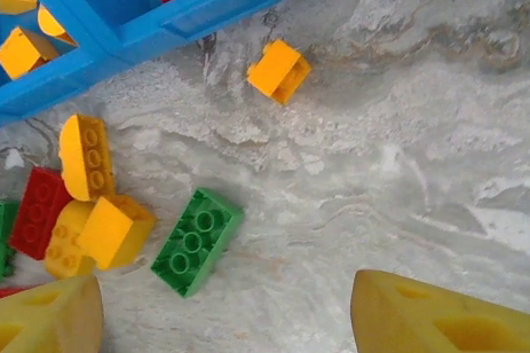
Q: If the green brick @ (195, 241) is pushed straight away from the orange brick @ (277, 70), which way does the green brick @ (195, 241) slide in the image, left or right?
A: left
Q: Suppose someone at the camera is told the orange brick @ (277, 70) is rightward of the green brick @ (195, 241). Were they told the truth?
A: yes
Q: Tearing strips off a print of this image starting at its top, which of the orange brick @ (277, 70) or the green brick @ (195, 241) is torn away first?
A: the orange brick
